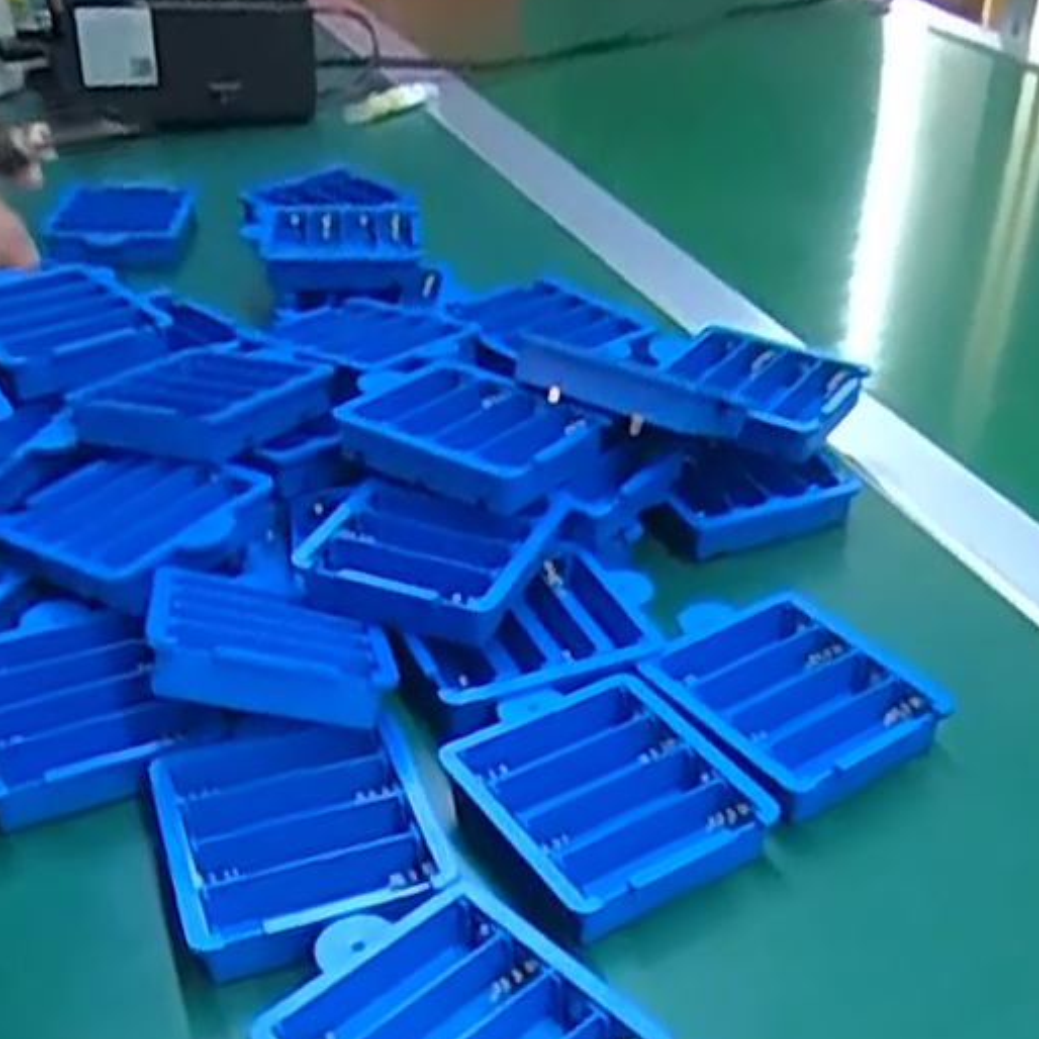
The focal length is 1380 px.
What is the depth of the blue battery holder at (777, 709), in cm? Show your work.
Edge pixels: (638, 668), (952, 707)
True size ≈ 9.0 cm
Size in the image = √((952 − 638)² + (707 − 668)²) = 316 px
Distance from the camera = focal length × true size ÷ size in the image = 1380 × 9.0 ÷ 316 = 39.3 cm
